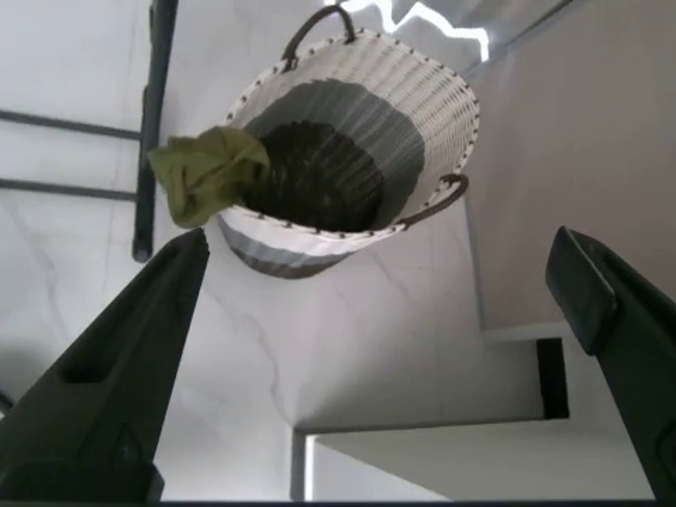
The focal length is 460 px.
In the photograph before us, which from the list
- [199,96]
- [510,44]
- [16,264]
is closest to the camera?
[16,264]

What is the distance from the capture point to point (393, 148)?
103.0 cm

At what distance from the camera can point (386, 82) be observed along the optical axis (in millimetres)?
892

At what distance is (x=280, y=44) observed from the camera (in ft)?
4.06

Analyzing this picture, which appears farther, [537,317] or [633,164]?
[537,317]

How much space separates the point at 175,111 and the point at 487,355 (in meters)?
1.05

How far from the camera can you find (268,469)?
1003 mm

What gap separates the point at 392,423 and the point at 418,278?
38.5cm

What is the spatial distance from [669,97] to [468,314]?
69.6 cm

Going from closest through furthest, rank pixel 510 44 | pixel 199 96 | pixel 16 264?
pixel 16 264 < pixel 199 96 < pixel 510 44

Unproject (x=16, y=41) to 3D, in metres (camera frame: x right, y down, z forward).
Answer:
(-0.686, -0.452, 0.973)

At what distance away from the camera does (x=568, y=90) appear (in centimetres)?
111.4

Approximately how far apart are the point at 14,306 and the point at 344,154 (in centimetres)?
75.0

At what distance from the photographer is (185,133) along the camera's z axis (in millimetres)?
1078

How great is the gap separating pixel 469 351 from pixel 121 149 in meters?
1.02

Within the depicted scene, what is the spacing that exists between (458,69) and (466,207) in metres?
0.48

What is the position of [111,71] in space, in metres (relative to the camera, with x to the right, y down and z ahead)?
(-0.514, -0.415, 1.040)

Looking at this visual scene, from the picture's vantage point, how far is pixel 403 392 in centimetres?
116.8

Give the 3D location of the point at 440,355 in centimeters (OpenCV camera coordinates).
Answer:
(27.6, 27.7, 123.0)

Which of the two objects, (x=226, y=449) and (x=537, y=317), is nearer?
(x=226, y=449)

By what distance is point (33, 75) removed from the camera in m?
0.97

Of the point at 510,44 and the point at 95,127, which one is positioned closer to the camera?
the point at 95,127

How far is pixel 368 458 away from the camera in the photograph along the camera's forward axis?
29.84 inches
